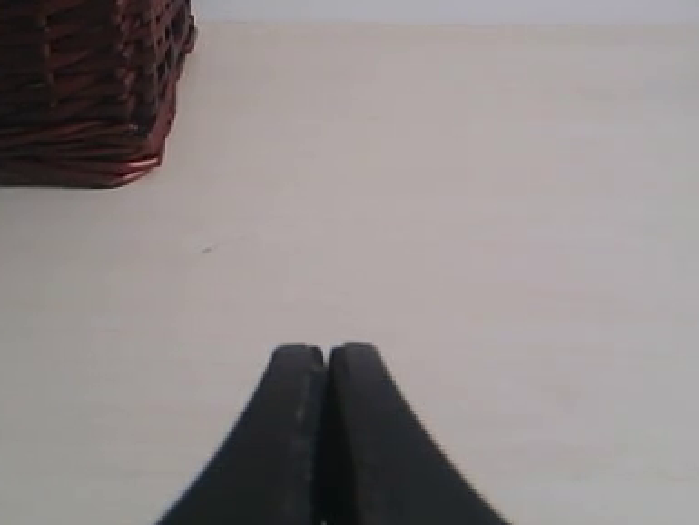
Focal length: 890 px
The picture puts the spot at pixel (x=676, y=115) at a depth of 58.5 centimetres.
From the camera's viewpoint, the closer of the spot at pixel (x=304, y=262) and the spot at pixel (x=480, y=513) is the spot at pixel (x=480, y=513).
The estimated depth of the spot at pixel (x=541, y=231) from the camera is 47.6 centimetres.
The spot at pixel (x=333, y=20) is at a depth of 69.3 centimetres.
Measured from the camera, the spot at pixel (x=269, y=273) is 43.9 centimetres away.
From the lens, the spot at pixel (x=169, y=293) is about 42.6 centimetres away.
